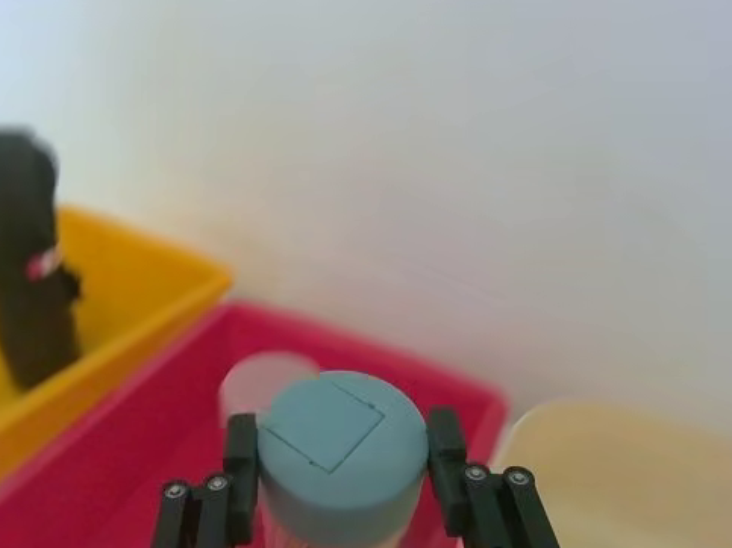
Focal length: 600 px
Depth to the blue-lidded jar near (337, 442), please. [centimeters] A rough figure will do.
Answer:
16 centimetres
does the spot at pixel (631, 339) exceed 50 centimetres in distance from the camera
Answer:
no
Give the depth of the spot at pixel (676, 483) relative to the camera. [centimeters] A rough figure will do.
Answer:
30 centimetres
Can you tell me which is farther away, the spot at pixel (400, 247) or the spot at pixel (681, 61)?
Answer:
the spot at pixel (400, 247)
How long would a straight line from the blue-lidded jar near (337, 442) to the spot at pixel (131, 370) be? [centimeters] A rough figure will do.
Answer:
20 centimetres
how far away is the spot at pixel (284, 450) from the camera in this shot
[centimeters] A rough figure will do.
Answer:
16 centimetres
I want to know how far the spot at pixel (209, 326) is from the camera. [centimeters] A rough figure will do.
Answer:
34 centimetres
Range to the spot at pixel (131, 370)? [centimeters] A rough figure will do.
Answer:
32 centimetres
